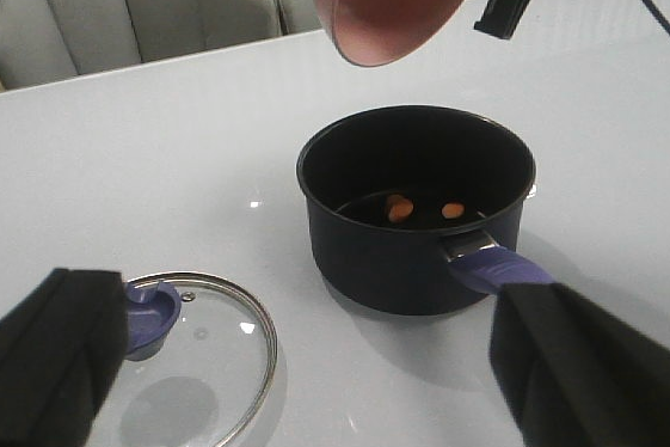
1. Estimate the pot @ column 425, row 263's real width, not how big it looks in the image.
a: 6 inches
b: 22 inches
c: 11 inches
a: 6 inches
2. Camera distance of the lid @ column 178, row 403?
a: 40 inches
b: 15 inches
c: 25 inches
b: 15 inches
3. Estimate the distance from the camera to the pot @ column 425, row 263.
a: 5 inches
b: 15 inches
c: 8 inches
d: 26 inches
b: 15 inches
